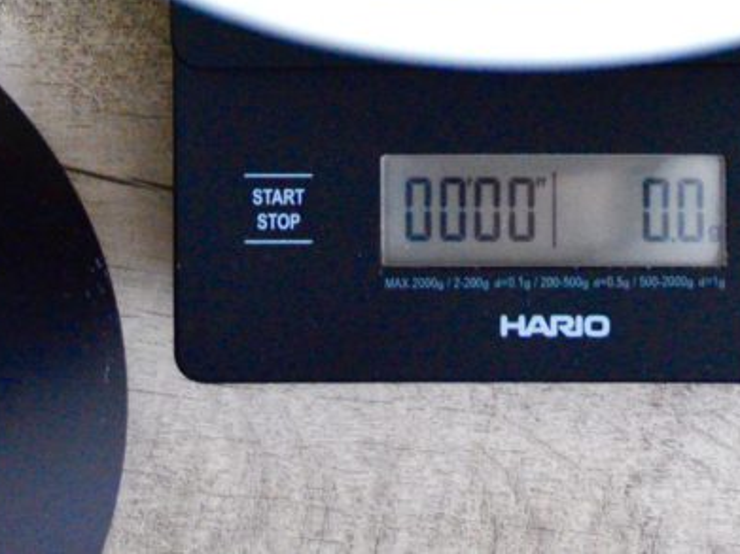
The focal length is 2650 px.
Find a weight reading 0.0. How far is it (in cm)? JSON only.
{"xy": [553, 208], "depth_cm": 42.1}
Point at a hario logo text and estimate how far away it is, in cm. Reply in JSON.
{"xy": [553, 326], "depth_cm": 42.1}
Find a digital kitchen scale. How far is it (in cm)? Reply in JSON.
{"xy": [557, 214], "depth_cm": 42.1}
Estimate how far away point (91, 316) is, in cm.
42.0
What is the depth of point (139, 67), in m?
0.440
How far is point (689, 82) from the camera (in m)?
0.417
